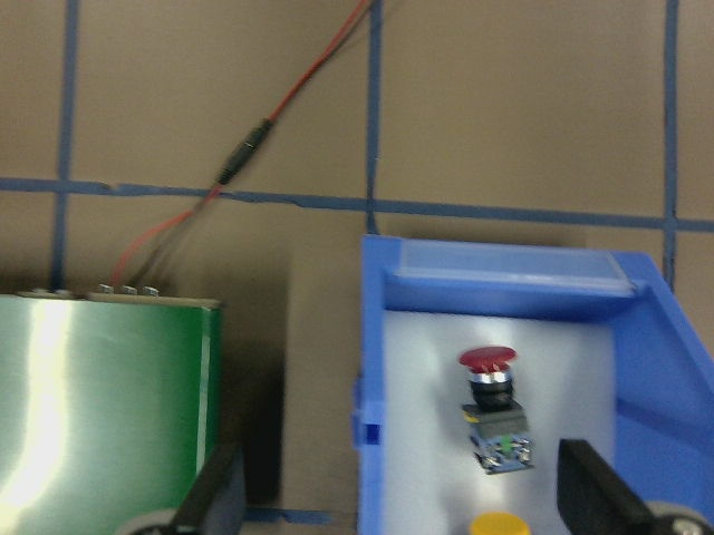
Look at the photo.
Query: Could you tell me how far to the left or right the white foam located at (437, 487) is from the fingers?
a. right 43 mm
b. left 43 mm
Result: a
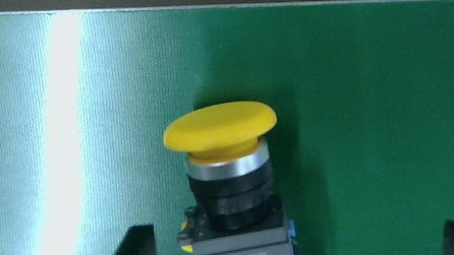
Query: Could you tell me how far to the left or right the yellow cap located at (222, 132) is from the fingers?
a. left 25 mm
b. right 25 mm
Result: a
